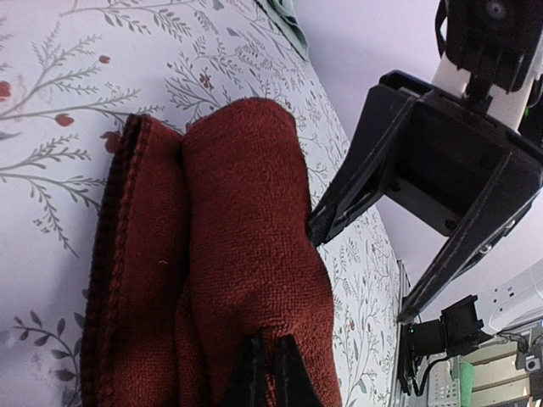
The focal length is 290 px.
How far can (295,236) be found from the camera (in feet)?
0.319

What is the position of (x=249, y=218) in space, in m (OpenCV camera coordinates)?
(-0.007, 0.006, 0.094)

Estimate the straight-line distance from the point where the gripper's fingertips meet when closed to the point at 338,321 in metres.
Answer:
0.163

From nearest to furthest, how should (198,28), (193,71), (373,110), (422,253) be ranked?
(373,110) < (193,71) < (198,28) < (422,253)

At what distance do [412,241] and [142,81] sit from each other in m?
0.619

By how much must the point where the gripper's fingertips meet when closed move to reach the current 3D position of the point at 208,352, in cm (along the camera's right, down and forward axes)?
(-2.1, -0.1, -0.8)

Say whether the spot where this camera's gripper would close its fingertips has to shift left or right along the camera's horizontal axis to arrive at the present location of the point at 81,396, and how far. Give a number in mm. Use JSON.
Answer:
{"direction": "left", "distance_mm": 60}

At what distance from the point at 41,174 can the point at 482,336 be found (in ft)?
1.701

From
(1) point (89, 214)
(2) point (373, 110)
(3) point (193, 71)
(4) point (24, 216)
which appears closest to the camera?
(4) point (24, 216)

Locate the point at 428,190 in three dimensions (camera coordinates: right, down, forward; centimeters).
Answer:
(8.6, -0.5, 13.9)

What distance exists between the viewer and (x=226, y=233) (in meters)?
0.093

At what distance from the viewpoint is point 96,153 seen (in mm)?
102

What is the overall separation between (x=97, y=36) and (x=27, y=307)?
5.01 inches

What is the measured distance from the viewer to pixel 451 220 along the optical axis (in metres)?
0.134

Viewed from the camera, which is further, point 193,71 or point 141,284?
point 193,71

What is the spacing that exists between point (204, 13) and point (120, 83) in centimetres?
14.5

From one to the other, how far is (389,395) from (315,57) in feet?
1.953

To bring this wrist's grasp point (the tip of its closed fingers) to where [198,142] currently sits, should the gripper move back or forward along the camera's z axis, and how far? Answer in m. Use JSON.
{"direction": "forward", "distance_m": 0.021}

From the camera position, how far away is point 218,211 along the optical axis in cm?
9.8

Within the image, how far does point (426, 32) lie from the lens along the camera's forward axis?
16.96 inches

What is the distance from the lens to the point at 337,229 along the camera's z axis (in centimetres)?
12.3

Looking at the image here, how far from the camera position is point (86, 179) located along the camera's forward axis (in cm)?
9.5

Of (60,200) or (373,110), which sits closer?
(60,200)

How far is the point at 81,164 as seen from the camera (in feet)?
0.310

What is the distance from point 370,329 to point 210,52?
1.072 feet

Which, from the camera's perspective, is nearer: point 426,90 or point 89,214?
point 89,214

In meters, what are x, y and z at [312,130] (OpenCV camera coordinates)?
(0.054, -0.085, 0.347)
